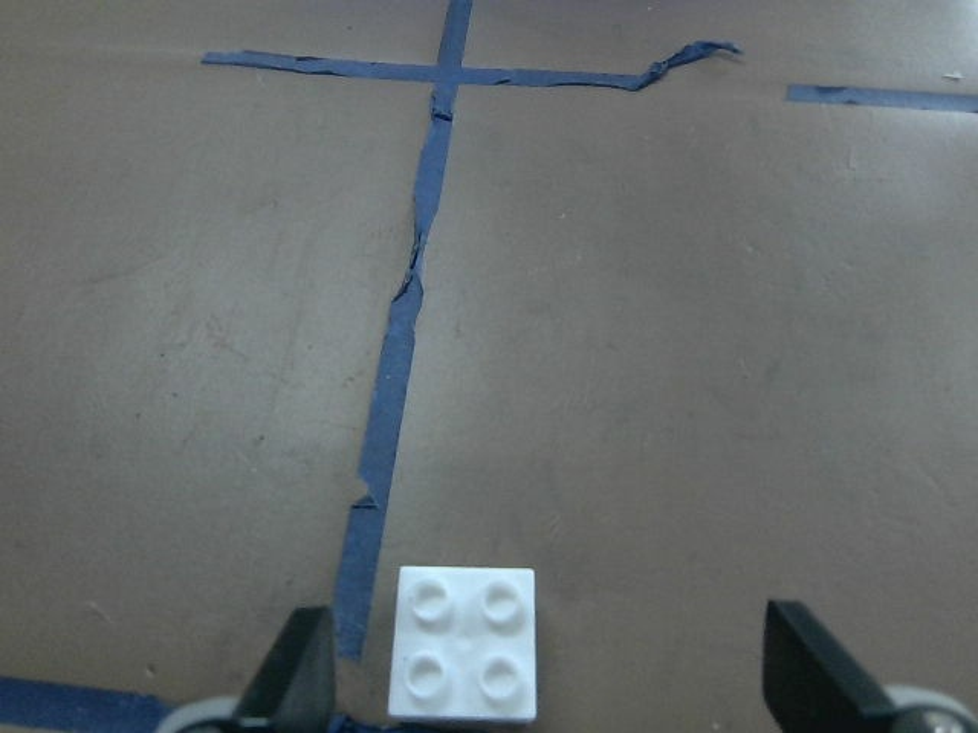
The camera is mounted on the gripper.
Give the horizontal offset in the image from the fingertips to the block.
Answer: 1.8 cm left
From the hand camera, give the block's vertical offset from the gripper centerline.
Answer: 0.8 cm down
